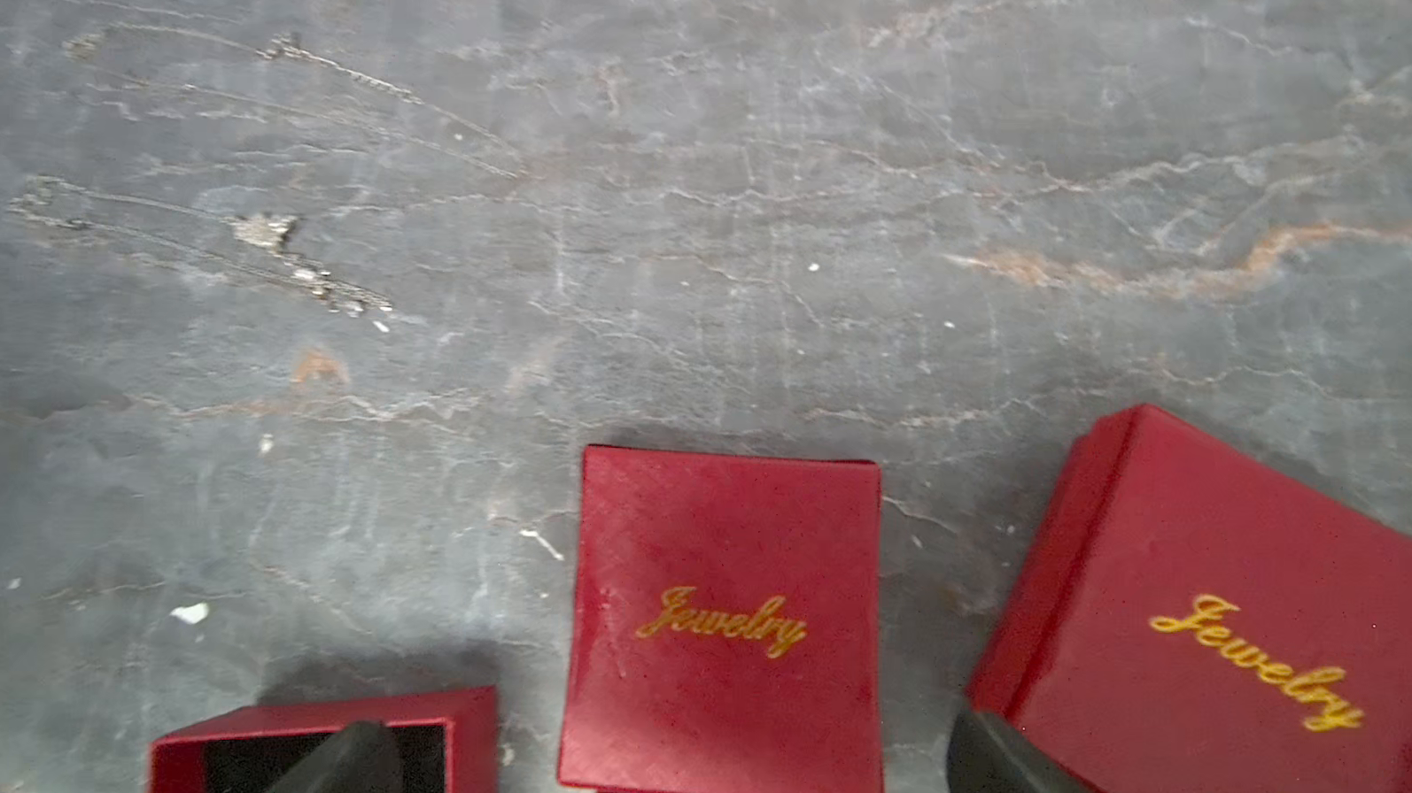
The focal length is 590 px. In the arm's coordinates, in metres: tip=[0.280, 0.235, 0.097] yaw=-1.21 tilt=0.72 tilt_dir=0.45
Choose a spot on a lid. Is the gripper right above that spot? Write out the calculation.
Lid: at (723, 631)
Where the gripper would land: (693, 678)
Offset right in the image: about 0.007 m
Offset up in the image: about 0.011 m
Image right, in the arm's axes = (cos(yaw), sin(yaw)) = (cos(-1.21), sin(-1.21)) = (0.353, -0.936)
Image up, in the arm's axes = (-sin(yaw), cos(yaw)) = (0.936, 0.353)
Move = offset right * image right + offset up * image up = 0.007 * (0.353, -0.936) + 0.011 * (0.936, 0.353) = (0.013, -0.003) m
Goal = tip + move = (0.280, 0.235) + (0.013, -0.003) = (0.293, 0.232) m
Distance to move = sqrt(0.013^2 + (-0.003)^2) = 0.013 m
Lined up (within 0.02 m)? 0.013 < 0.02, so yes
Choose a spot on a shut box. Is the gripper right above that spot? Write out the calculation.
Shut box: at (1248, 659)
Where the gripper would land: (693, 678)
Offset right in the image: about 0.127 m
Offset up in the image: about 0.009 m
Image right, in the arm's axes = (cos(yaw), sin(yaw)) = (cos(-1.21), sin(-1.21)) = (0.353, -0.936)
Image up, in the arm's axes = (-sin(yaw), cos(yaw)) = (0.936, 0.353)
Move = offset right * image right + offset up * image up = 0.127 * (0.353, -0.936) + 0.009 * (0.936, 0.353) = (0.053, -0.116) m
Goal = tip + move = (0.280, 0.235) + (0.053, -0.116) = (0.333, 0.119) m
Distance to move = sqrt(0.053^2 + (-0.116)^2) = 0.128 m
Lined up (within 0.02 m)? 0.128 >= 0.02, so no
